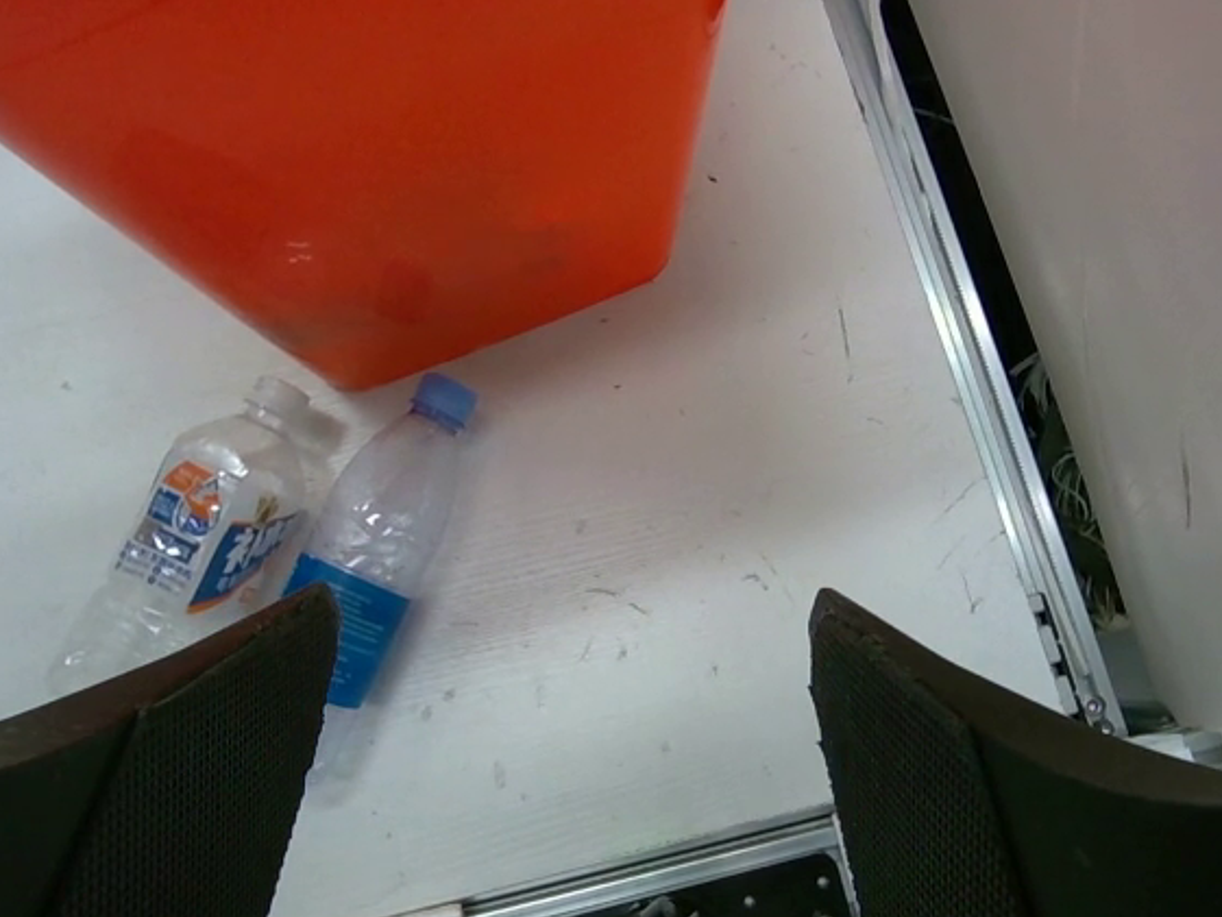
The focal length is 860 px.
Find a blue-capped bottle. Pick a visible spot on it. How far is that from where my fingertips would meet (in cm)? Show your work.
Where the fingertips would meet: at (570, 608), depth ~ 14.9 cm
Blue-capped bottle: at (380, 528), depth ~ 44.8 cm
Forward = object depth - fingertip depth = 44.8 - 14.9 = 29.9 cm
Right of the fingertips ~ -11.2 cm
Down from the fingertips ~ -0.9 cm
Straight-line distance = sqrt(forward**2 + right**2 + down**2) = sqrt(29.9**2 + (-11.2)**2 + (-0.9)**2) = 31.9 cm
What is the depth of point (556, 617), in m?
0.48
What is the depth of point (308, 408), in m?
0.51
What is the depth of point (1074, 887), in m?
0.06
